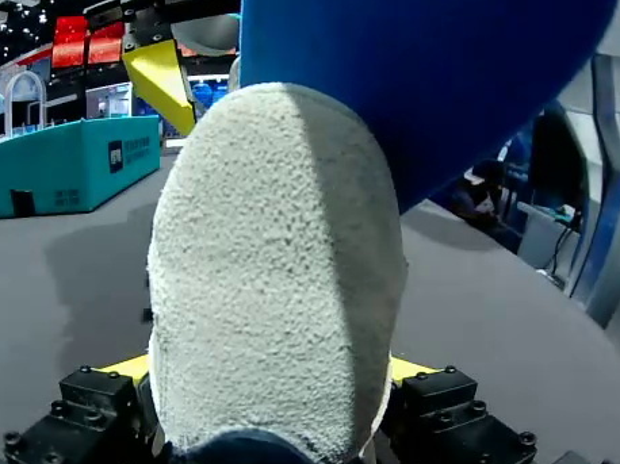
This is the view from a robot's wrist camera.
Query: Of point [92, 384] and point [91, 104], which is a longer way from the camera?
Result: point [91, 104]
Query: Distance of point [458, 309] from the lens (centimetres)? Leave out the unit.
Result: 20.9
Query: need distance point [496, 367] to point [100, 95]
Report lengths in centimetres. Leave out the unit.
Result: 644.8
Query: I need to know: is point [440, 315] over 40 cm from the camera?
Result: no
Query: Depth reading at point [496, 367] (centimetres)? Leave out the unit.
Result: 14.6
